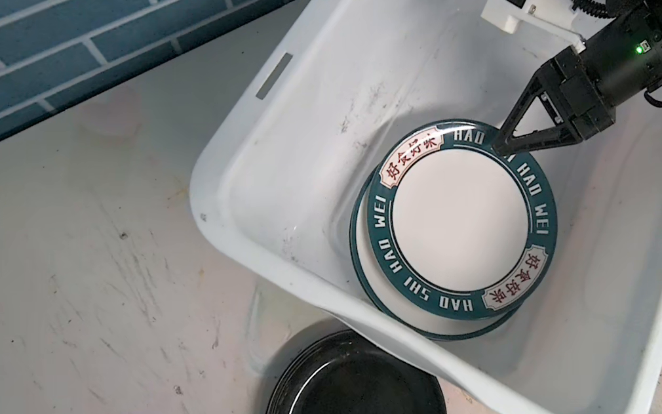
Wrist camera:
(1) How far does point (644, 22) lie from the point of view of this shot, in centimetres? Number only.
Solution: 27.1
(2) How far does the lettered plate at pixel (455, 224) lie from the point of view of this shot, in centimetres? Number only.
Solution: 40.7
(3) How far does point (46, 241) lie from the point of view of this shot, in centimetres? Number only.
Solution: 43.3
